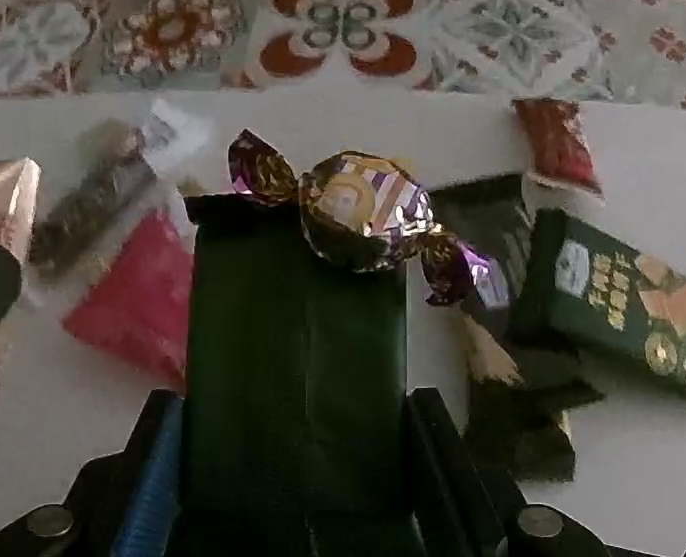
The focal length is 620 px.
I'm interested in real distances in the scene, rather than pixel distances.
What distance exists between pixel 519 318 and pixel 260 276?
10.0cm

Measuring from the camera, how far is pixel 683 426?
0.195 metres

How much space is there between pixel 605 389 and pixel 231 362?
144 mm

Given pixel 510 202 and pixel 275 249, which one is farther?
pixel 510 202

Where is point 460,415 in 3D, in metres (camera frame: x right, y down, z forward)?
(0.040, 0.046, 0.202)

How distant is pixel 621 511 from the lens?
0.182 m

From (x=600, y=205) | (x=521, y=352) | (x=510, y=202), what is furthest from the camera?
(x=600, y=205)

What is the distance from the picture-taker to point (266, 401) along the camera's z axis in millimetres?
116

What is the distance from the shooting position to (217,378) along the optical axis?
118mm

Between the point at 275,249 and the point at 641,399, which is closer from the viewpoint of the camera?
the point at 275,249

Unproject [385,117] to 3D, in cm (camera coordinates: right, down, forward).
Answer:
(1.9, -7.1, 26.8)

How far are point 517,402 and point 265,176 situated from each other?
110 millimetres

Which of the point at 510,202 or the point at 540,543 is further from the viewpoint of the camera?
the point at 510,202

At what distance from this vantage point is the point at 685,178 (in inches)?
9.72

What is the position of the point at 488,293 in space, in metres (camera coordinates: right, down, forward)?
(0.048, 0.005, 0.201)

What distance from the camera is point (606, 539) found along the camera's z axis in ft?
0.586

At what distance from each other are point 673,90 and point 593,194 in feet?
0.343

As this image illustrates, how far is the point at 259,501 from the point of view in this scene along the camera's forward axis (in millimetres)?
107

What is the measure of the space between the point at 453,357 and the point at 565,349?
0.132ft

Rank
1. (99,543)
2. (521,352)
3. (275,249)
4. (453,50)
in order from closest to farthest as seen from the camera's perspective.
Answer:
1. (99,543)
2. (275,249)
3. (521,352)
4. (453,50)

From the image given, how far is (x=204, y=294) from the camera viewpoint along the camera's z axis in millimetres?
127

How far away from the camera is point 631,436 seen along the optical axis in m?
0.195

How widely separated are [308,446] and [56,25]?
12.64 inches
